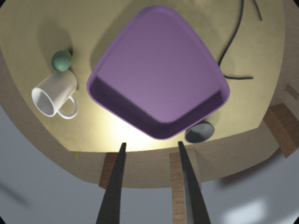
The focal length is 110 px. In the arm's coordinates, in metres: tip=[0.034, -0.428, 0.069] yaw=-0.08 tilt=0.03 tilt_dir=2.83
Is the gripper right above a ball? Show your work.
Ball: pixel (61, 60)
Where the gripper would land: (152, 93)
Offset right in the picture ≈ -0.156 m
Offset up in the picture ≈ 0.097 m
Picture right, in the arm's axes = (cos(yaw), sin(yaw)) = (cos(-0.08), sin(-0.08)) = (0.997, -0.080)
Picture up, in the arm's axes = (-sin(yaw), cos(yaw)) = (0.080, 0.997)
Move = offset right · picture right + offset up · picture up = -0.156 · (0.997, -0.080) + 0.097 · (0.080, 0.997) = (-0.148, 0.109) m
Target = tip + move = (0.034, -0.428) + (-0.148, 0.109) = (-0.114, -0.319) m
Length of the move = √((-0.148)² + 0.109²) = 0.184 m
Lined up (within 0.02 m)? 0.184 ≥ 0.02, so no
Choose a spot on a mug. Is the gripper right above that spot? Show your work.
Mug: pixel (56, 93)
Where the gripper would land: (152, 93)
Offset right in the picture ≈ -0.166 m
Offset up in the picture ≈ 0.049 m
Picture right, in the arm's axes = (cos(yaw), sin(yaw)) = (cos(-0.08), sin(-0.08)) = (0.997, -0.080)
Picture up, in the arm's axes = (-sin(yaw), cos(yaw)) = (0.080, 0.997)
Move = offset right · picture right + offset up · picture up = -0.166 · (0.997, -0.080) + 0.049 · (0.080, 0.997) = (-0.162, 0.062) m
Target = tip + move = (0.034, -0.428) + (-0.162, 0.062) = (-0.128, -0.366) m
Length of the move = √((-0.162)² + 0.062²) = 0.173 m
Lined up (within 0.02 m)? 0.173 ≥ 0.02, so no
